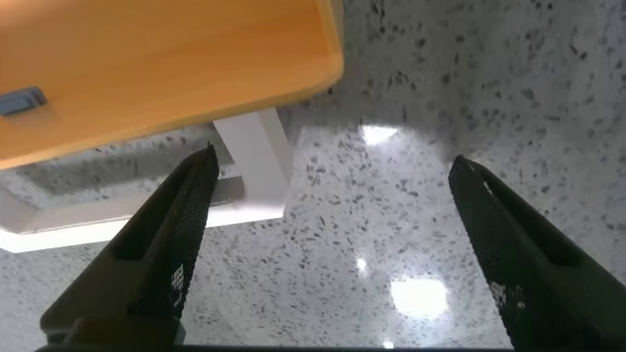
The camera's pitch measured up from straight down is 36 deg.
